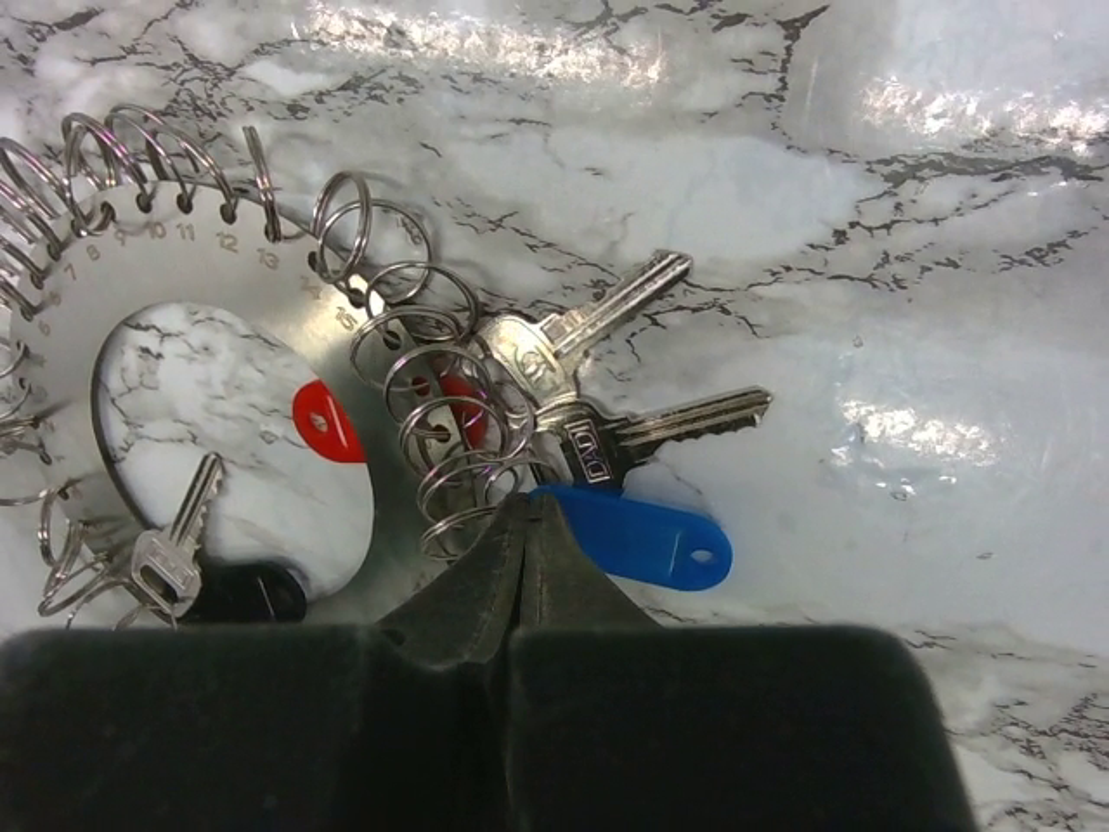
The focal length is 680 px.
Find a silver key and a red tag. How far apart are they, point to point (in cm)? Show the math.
Silver key: at (602, 446), depth ≈ 14.8 cm
Red tag: at (321, 423), depth ≈ 16.5 cm
Difference across the image ≈ 6.7 cm
Depth difference = 16.5 - 14.8 = 1.7 cm
Distance = √(difference across the image² + depth difference²) = √(6.7² + 1.7²) = 6.9 cm
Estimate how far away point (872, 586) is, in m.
0.144
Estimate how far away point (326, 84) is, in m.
0.135
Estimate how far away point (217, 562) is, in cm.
19.5
